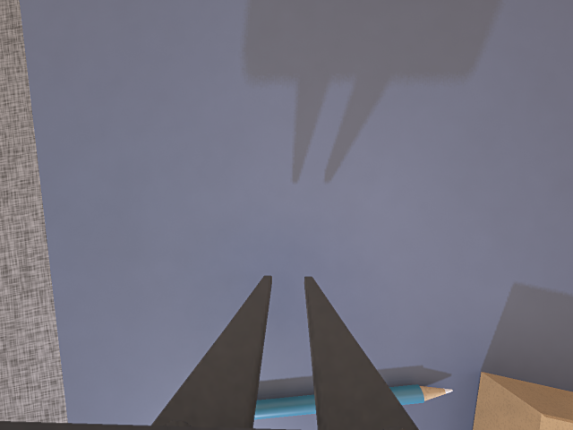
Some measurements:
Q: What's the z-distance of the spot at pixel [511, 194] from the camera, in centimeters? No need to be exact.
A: About 16 centimeters.
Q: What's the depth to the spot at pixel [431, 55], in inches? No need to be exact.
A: About 6 inches.
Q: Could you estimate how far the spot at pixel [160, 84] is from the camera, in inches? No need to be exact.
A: About 6 inches.
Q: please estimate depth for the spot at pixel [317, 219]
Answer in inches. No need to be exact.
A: About 6 inches.
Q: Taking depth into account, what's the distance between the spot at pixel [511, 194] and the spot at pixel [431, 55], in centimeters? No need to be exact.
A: About 11 centimeters.
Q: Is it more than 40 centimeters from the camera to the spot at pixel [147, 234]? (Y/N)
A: N.
